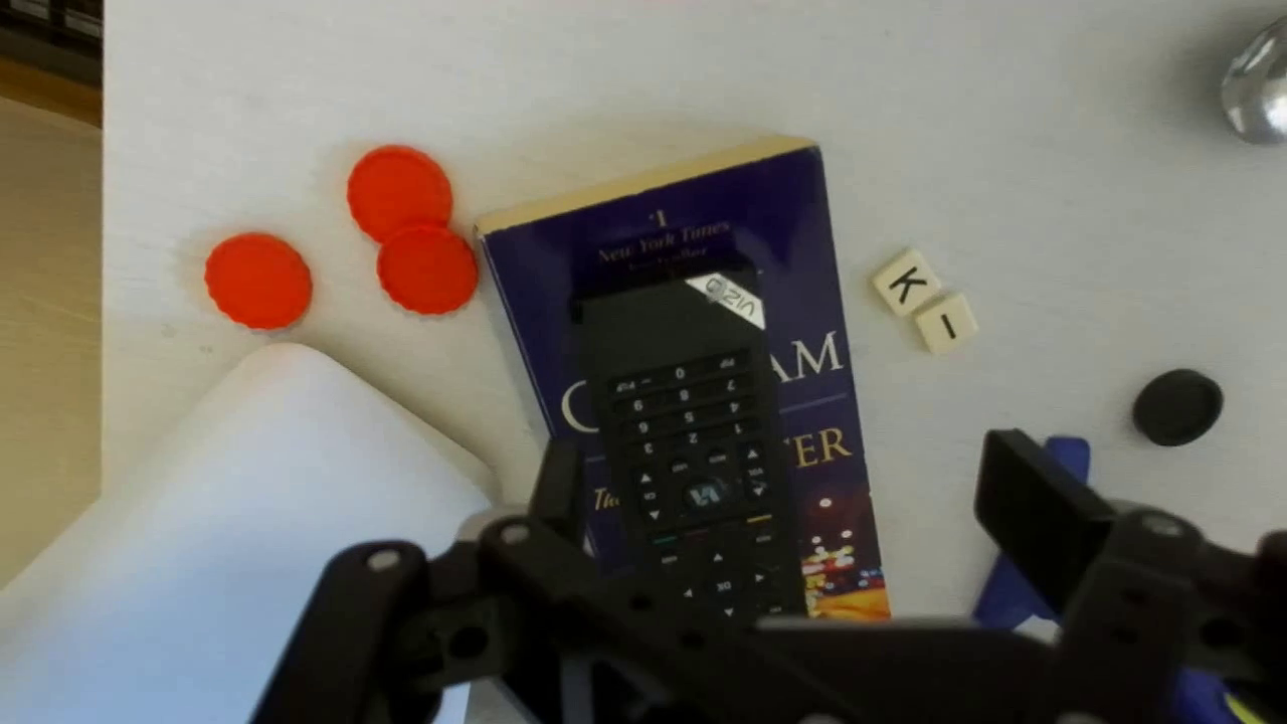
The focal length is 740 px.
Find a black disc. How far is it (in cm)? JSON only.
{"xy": [1178, 406], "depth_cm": 29.2}
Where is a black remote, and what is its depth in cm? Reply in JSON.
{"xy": [692, 432], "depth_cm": 22.4}
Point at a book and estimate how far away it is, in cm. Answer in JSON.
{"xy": [824, 418], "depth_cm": 25.6}
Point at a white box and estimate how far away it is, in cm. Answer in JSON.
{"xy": [331, 514], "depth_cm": 19.1}
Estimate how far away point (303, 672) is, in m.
0.086
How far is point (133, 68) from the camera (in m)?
0.223
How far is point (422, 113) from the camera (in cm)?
23.3
